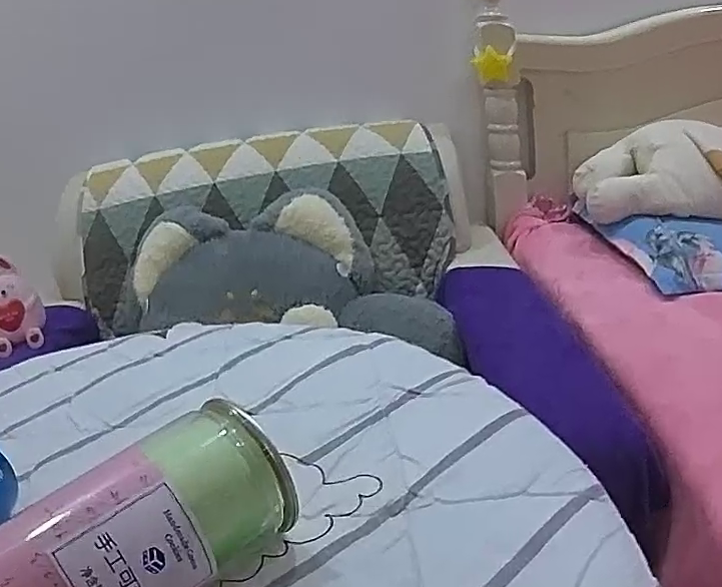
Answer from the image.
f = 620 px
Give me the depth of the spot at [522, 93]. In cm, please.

The camera is 116 cm from the spot at [522, 93].

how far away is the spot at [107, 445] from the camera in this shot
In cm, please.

Its depth is about 34 cm.

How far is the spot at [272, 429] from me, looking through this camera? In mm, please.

Close to 343 mm.

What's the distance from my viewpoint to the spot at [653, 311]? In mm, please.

803 mm.

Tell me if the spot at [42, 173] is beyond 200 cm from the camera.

No.

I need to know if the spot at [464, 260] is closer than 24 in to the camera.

No.

